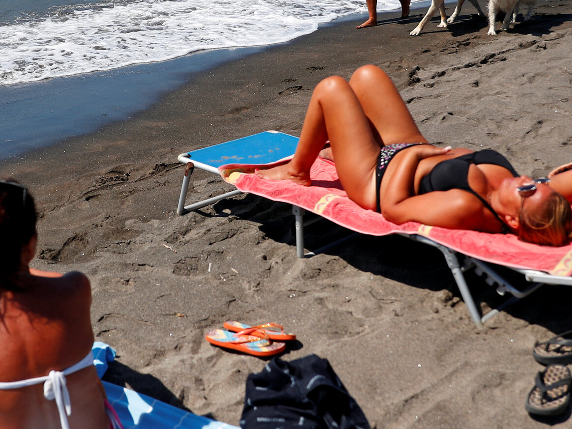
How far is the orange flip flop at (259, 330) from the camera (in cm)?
347.3
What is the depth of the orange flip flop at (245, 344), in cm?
338.7
